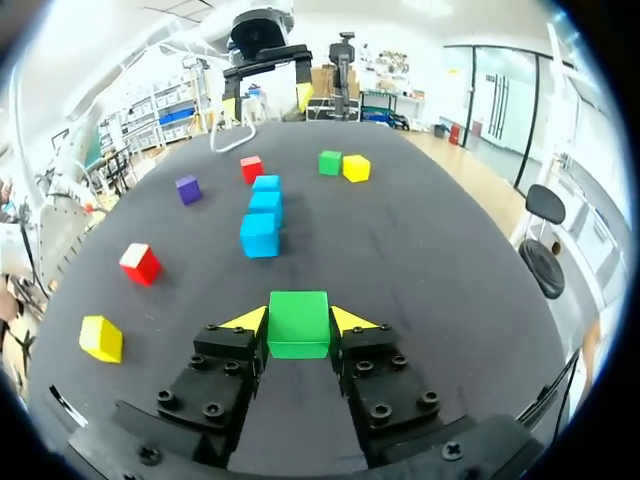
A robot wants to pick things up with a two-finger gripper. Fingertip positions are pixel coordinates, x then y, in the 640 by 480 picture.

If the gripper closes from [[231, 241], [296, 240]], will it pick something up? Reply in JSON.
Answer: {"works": true}

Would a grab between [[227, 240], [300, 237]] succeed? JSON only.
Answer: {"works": true}

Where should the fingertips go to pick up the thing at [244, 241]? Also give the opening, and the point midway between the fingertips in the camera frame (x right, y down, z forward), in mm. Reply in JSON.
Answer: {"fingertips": [[236, 243], [289, 240]], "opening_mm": 53, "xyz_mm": [-42, 9, 200]}

